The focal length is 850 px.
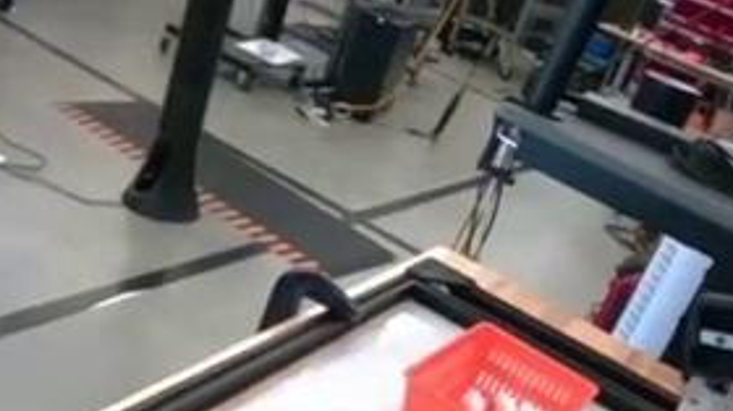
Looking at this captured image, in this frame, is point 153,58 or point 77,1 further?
point 77,1

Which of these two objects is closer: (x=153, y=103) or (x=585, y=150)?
(x=585, y=150)

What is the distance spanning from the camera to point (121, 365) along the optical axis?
2081 mm

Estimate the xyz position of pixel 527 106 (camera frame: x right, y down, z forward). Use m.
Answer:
(0.229, -0.138, 1.232)

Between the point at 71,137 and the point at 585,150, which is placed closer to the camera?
the point at 585,150

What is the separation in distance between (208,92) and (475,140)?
2676mm

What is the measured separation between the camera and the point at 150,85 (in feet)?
13.66

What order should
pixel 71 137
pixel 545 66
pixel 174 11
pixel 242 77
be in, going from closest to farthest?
pixel 545 66, pixel 71 137, pixel 242 77, pixel 174 11

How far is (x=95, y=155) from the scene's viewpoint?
3223mm

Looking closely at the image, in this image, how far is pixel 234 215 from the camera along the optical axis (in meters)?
3.15

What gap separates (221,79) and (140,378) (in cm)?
291.3

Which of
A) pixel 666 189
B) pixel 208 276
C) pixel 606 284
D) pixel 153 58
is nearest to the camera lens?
pixel 666 189

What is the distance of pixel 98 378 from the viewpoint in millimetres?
2003

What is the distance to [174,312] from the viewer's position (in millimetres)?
2387

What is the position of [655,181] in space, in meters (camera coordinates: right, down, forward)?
(0.373, -0.028, 1.101)

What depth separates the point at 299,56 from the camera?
5099 mm

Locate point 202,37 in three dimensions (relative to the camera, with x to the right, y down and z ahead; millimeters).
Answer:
(-527, -529, 2826)

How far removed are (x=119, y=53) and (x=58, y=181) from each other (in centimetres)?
171.0

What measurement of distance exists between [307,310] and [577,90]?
2.559ft

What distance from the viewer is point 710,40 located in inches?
234.97

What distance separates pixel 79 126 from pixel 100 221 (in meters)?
0.81

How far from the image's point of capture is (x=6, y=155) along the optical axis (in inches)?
117.23

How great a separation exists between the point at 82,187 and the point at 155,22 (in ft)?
8.34
